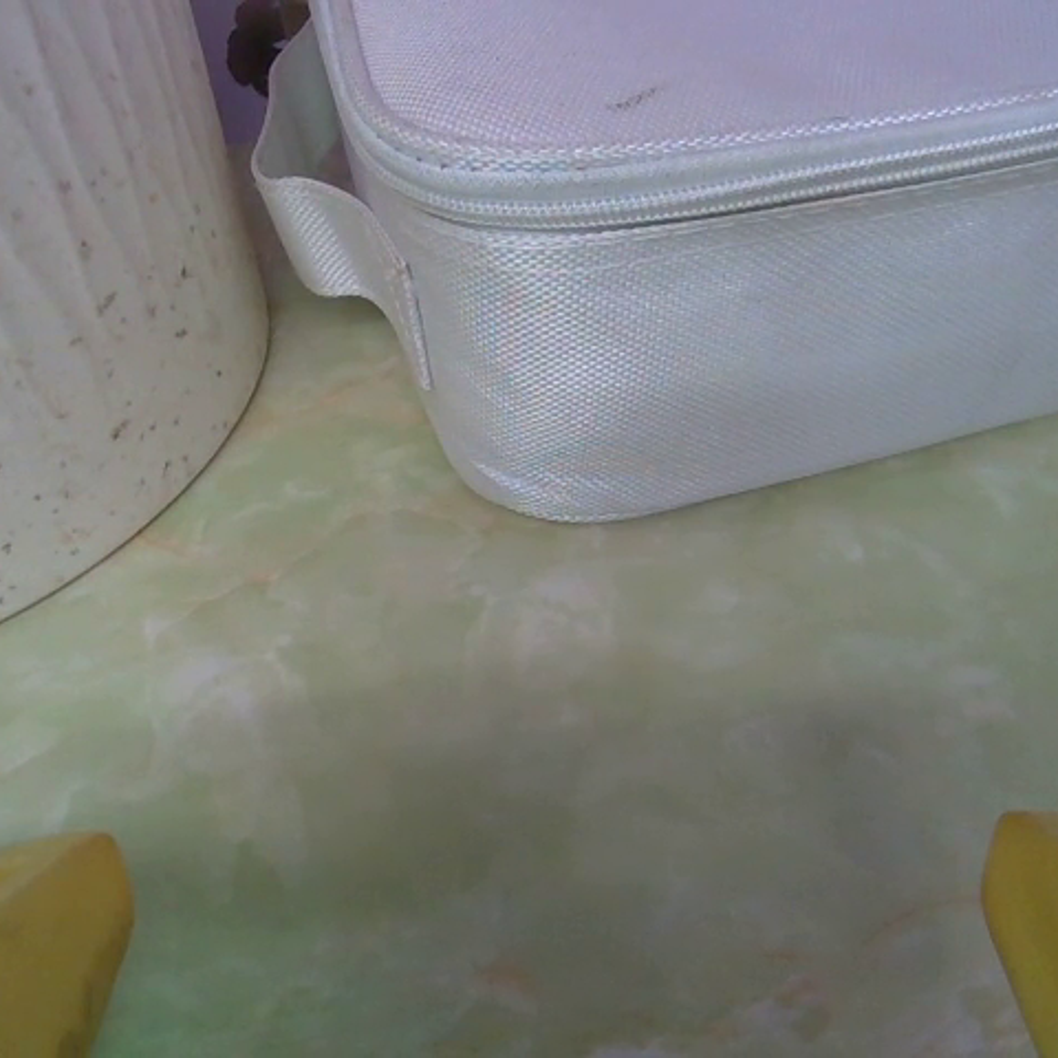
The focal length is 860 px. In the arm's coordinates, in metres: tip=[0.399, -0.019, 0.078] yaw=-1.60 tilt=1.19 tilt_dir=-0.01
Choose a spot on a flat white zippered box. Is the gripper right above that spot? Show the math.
Flat white zippered box: pixel (796, 331)
Spot straight below the gripper: (576, 1024)
Error right in the picture ~ 0.052 m
Error up in the picture ~ 0.113 m
Picture right, in the arm's axes = (cos(yaw), sin(yaw)) = (cos(-1.60), sin(-1.60)) = (-0.029, -1.000)
Picture up, in the arm's axes = (-sin(yaw), cos(yaw)) = (1.000, -0.029)
Move = error right * picture right + error up * picture up = 0.052 * (-0.029, -1.000) + 0.113 * (1.000, -0.029) = (0.111, -0.055) m
Target = tip + move = (0.399, -0.019) + (0.111, -0.055) = (0.510, -0.074) m
Distance to move = sqrt(0.111**2 + (-0.055)**2) = 0.124 m
Lined up (within 0.02 m)? 0.124 >= 0.02, so no
